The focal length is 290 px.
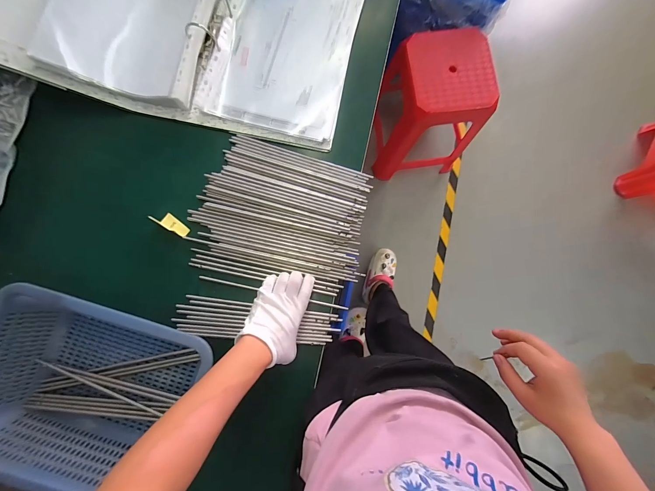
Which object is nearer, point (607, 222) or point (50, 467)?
point (50, 467)

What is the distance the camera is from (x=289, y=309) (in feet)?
1.392

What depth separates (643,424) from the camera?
3.597 feet

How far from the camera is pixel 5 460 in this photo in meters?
0.358

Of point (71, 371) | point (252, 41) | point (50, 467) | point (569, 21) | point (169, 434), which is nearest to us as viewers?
point (169, 434)

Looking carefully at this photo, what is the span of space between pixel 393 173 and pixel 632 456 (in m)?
1.438

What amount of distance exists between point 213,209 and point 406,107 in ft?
2.304

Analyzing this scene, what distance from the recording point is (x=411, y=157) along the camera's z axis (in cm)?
131.2

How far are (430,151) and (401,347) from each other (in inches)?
36.66

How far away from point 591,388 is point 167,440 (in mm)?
1576

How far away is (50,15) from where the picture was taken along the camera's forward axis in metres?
0.441

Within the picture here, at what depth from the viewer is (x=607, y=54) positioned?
1.208 meters

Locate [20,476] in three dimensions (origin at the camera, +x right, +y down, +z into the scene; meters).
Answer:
(-0.372, 0.280, 0.347)

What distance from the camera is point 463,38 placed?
82.7 centimetres

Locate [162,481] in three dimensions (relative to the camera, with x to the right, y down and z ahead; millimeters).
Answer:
(-140, 200, 243)

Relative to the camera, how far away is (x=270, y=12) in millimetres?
521

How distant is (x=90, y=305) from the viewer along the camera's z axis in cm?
38.6

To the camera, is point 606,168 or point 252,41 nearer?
point 252,41

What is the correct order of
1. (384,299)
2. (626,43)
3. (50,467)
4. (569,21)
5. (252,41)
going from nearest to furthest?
(50,467), (252,41), (384,299), (626,43), (569,21)

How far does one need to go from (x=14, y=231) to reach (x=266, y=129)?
0.465 m

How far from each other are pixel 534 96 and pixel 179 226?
1709 millimetres

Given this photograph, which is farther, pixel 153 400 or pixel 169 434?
pixel 153 400

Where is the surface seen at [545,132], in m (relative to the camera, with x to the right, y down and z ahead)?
(1.043, -0.544, 1.375)
